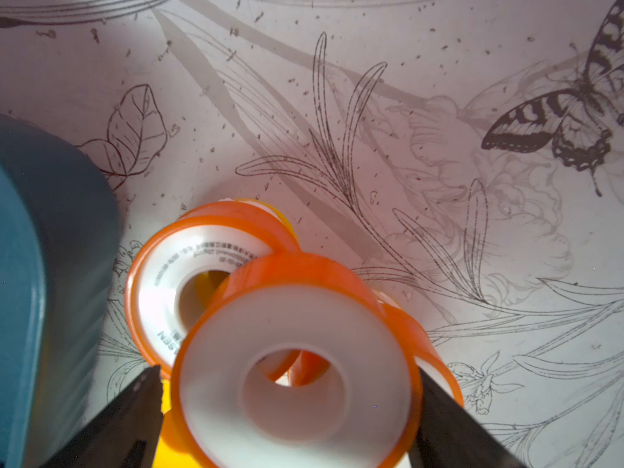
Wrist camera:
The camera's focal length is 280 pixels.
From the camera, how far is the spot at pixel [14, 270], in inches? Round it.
Roughly 5in.

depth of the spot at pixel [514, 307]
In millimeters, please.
Depth: 169mm.

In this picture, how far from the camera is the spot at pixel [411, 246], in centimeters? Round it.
That's 16cm.

